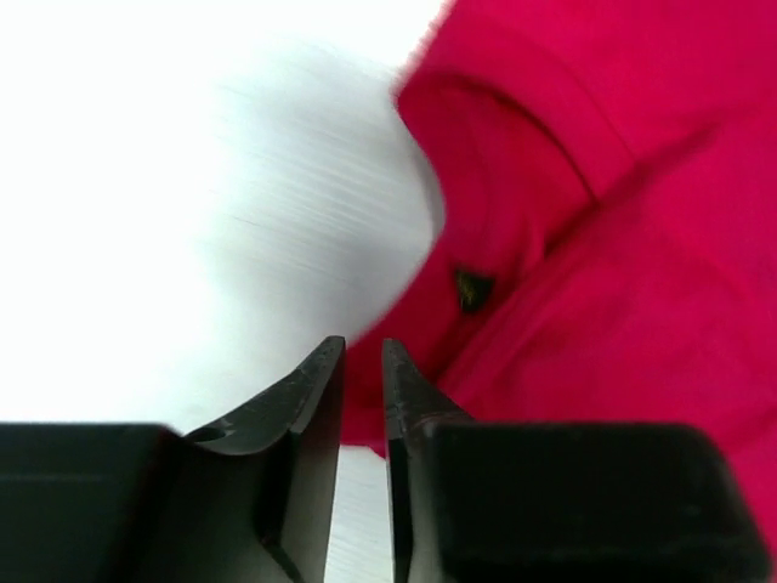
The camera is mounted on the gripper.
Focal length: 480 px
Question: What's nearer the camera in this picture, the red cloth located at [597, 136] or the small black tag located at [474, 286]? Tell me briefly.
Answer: The red cloth, by the look of it.

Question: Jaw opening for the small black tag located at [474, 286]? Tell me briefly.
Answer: My estimate is 1.2 cm.

